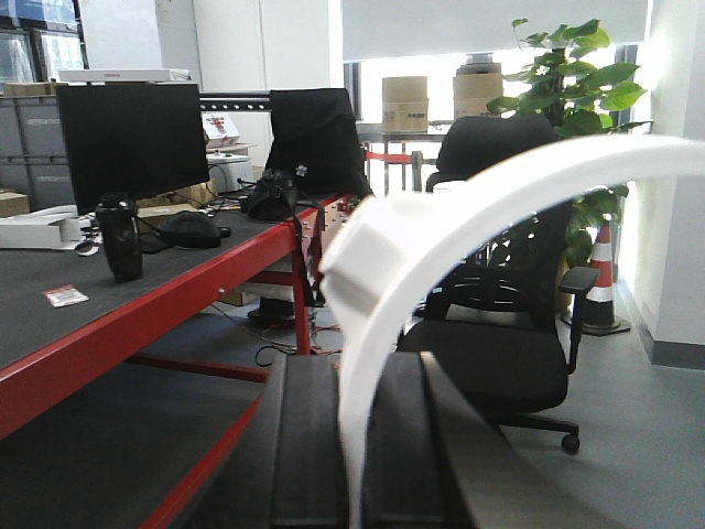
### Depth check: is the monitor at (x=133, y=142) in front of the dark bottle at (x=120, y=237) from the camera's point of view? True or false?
False

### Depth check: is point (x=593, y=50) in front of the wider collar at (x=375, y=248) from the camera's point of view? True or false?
False

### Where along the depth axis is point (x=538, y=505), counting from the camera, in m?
I'd say 0.066 meters.

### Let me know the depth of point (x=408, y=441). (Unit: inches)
Depth: 3.3 inches.

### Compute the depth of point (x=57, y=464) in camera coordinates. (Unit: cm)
187.4 centimeters or so.

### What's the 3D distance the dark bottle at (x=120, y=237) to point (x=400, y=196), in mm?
1308 millimeters or so.

